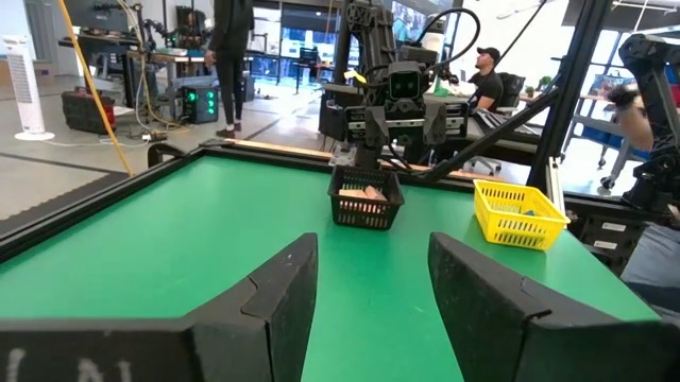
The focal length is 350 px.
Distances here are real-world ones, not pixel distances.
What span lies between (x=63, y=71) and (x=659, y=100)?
6.241 m

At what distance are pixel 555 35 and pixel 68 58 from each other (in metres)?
6.078

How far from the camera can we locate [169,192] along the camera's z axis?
0.558 m

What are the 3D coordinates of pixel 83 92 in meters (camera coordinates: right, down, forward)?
(-2.819, -1.105, 3.701)

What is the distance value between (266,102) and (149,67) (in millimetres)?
1438

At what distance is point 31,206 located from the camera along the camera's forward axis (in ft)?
7.112

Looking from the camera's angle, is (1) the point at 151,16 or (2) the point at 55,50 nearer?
(1) the point at 151,16

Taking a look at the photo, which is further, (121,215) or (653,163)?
(653,163)

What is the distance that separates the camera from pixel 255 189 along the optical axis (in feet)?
2.011

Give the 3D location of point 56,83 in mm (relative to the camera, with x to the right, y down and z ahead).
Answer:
(-4008, -1559, 4772)

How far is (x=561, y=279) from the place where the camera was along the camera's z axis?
1.441 ft

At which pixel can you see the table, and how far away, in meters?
(361, 271), 0.411 meters

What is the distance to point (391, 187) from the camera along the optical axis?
57.9 centimetres

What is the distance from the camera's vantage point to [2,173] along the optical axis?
8.441ft

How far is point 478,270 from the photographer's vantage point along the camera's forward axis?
0.078 metres

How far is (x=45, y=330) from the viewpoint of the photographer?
0.114 feet

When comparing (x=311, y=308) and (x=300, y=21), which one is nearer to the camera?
(x=311, y=308)

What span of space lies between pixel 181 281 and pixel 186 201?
21.0 cm
